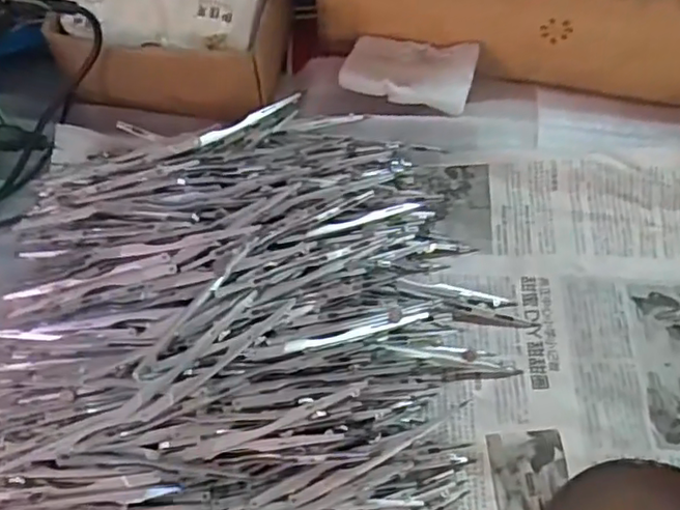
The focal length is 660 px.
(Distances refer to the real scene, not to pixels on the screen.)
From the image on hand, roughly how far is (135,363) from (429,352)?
16.7 cm

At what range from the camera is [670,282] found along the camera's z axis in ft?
1.360

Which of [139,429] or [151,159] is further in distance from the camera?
[151,159]

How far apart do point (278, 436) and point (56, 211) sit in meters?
0.200

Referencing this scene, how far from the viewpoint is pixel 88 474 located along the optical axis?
13.82 inches

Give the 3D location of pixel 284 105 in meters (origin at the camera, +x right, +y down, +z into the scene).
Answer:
(-0.040, -0.107, 0.470)

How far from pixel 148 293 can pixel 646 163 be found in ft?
1.084

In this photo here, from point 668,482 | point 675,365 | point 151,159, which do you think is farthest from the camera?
point 151,159

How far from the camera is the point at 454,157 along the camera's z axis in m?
0.461

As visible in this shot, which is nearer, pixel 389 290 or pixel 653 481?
pixel 653 481

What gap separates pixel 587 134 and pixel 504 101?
0.062m

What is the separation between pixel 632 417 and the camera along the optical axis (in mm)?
374

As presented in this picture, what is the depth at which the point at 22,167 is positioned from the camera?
0.446m

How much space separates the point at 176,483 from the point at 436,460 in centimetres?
14.2

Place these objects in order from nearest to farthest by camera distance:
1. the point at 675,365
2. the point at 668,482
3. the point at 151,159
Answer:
the point at 668,482 < the point at 675,365 < the point at 151,159

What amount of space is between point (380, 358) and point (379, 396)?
0.024 m

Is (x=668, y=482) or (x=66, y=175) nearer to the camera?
(x=668, y=482)

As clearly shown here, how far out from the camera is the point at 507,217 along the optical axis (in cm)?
44.0

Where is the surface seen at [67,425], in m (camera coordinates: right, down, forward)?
(-0.150, 0.094, 0.358)

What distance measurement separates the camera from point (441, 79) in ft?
1.497

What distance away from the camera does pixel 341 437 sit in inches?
13.68

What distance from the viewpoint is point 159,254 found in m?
0.391

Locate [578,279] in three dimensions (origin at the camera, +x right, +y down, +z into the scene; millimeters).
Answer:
(150, 15, 416)
